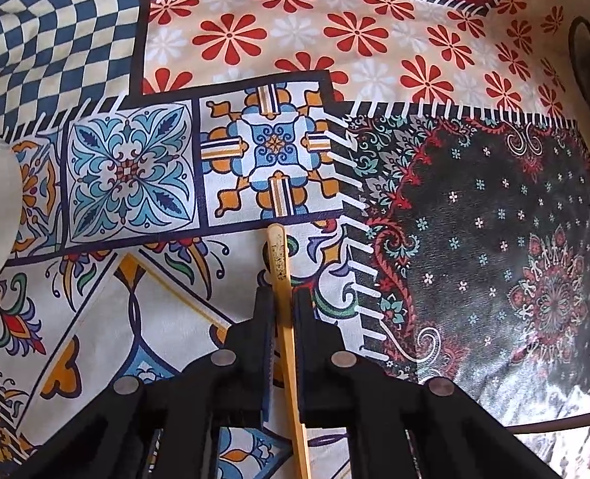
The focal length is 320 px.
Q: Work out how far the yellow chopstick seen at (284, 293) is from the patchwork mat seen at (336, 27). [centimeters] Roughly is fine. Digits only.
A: 15
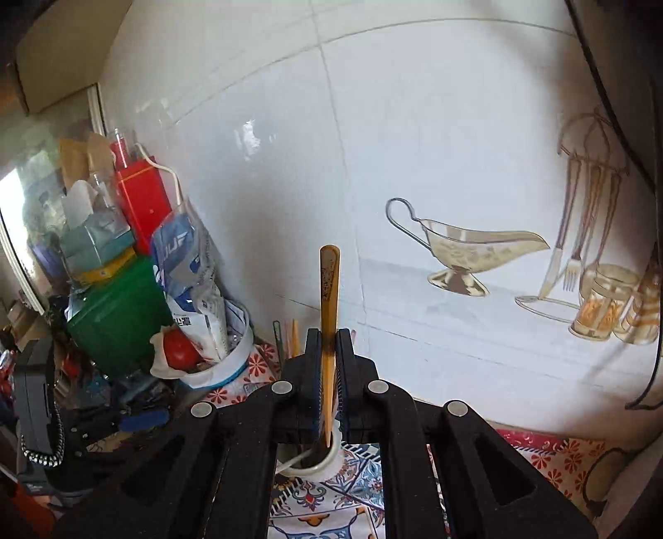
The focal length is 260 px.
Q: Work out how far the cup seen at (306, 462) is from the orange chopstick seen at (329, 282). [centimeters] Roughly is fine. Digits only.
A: 27
